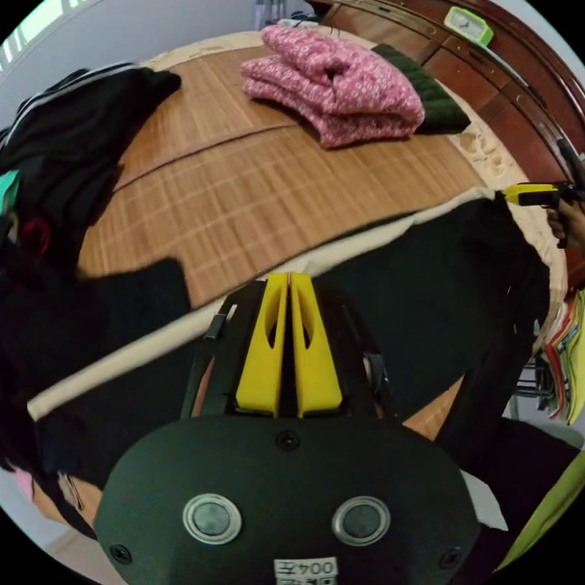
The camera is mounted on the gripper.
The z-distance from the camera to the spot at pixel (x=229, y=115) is 34.6 centimeters.
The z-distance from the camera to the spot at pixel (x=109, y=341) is 22.9 centimeters.
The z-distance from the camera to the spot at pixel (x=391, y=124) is 33.2 centimeters.
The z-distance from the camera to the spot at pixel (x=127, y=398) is 22.2 centimeters.
